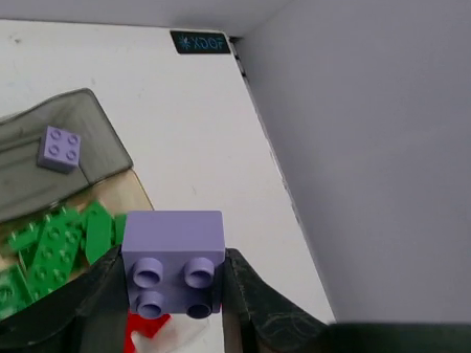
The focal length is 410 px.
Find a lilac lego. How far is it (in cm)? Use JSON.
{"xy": [172, 248], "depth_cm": 12.7}
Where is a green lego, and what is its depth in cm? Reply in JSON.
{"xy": [2, 292], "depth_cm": 28.2}
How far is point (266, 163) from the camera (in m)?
0.59
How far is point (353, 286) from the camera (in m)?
0.63
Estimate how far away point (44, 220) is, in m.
0.32
